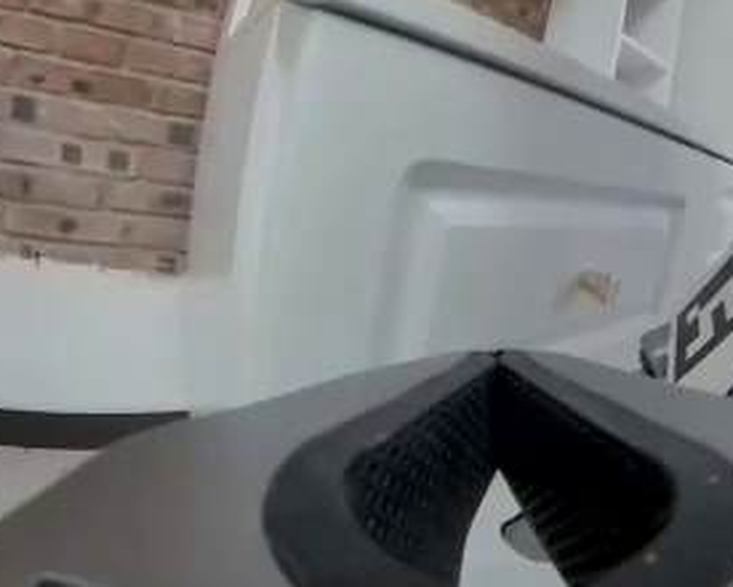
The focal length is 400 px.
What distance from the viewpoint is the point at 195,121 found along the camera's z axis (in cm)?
72.1

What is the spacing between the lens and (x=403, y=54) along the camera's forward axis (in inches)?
5.48

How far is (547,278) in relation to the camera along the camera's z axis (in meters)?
0.227

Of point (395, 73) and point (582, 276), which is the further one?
point (582, 276)

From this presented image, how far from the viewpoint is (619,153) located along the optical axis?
0.214 m

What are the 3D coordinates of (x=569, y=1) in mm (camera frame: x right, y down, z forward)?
(478, -711, 725)

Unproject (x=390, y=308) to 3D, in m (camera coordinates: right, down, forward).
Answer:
(0.010, 0.007, 0.186)

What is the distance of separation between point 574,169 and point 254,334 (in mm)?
183

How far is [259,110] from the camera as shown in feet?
0.470

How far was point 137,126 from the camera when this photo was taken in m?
0.691

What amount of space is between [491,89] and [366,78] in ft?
0.204

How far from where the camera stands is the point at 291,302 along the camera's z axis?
0.168m

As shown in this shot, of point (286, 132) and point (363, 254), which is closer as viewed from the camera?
point (286, 132)

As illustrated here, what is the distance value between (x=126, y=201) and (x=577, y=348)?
0.783m

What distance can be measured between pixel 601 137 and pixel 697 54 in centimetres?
130.3

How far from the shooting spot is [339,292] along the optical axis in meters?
0.173

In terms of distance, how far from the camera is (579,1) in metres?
0.697

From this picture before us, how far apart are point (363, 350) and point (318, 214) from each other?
66mm

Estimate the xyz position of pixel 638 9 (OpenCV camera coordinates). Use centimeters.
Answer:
(75.7, -78.4, 76.6)

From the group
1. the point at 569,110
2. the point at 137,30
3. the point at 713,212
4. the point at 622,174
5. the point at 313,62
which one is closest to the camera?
the point at 313,62

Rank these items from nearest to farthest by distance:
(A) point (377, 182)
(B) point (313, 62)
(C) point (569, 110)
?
(B) point (313, 62) < (A) point (377, 182) < (C) point (569, 110)

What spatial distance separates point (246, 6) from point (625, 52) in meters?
0.865
